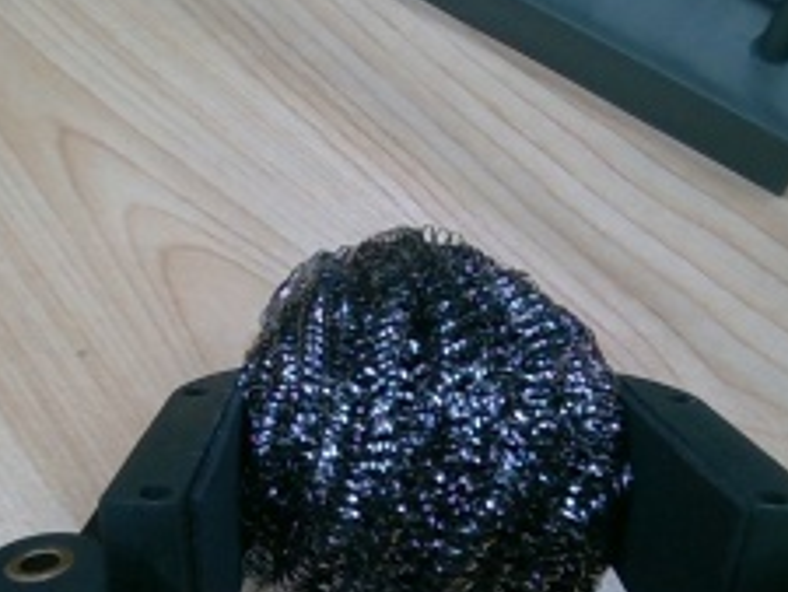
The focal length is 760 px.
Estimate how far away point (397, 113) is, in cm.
18.1
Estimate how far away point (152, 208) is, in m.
0.17
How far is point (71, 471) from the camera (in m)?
0.14
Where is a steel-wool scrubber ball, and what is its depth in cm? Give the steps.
Pixel: (436, 450)
Edges: (246, 458), (625, 458)
Size in pixels = 625 - 246 = 379 px
Actual size ≈ 4.3 cm
Distance from the camera = focal length × actual size / size in pixels = 760 × 4.3 / 379 = 8.6 cm
